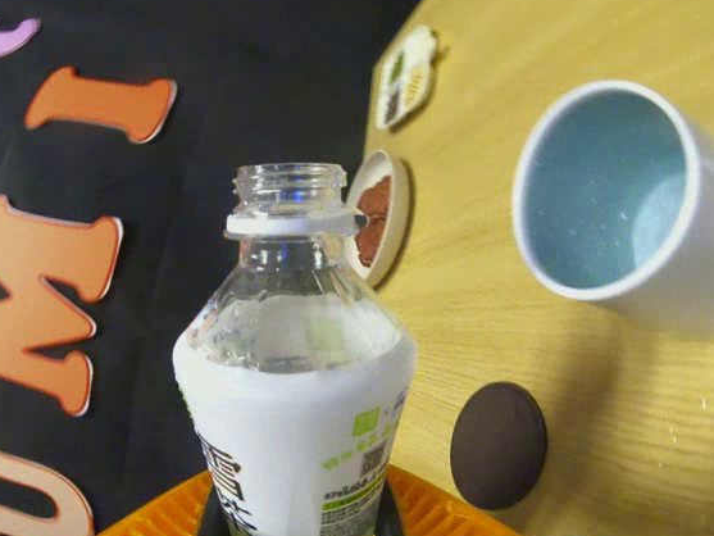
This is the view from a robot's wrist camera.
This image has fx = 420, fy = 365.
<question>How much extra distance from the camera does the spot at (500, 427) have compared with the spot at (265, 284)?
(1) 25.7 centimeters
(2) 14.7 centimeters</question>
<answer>2</answer>
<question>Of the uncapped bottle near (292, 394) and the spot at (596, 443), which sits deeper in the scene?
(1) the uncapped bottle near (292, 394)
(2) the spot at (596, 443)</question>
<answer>2</answer>
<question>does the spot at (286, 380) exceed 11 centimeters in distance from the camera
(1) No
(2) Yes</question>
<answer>1</answer>
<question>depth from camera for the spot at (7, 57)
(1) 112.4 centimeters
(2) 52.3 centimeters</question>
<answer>2</answer>
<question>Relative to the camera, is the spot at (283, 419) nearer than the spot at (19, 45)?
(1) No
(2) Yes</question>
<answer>2</answer>
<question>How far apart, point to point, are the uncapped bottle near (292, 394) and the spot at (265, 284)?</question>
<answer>2.9 centimeters</answer>
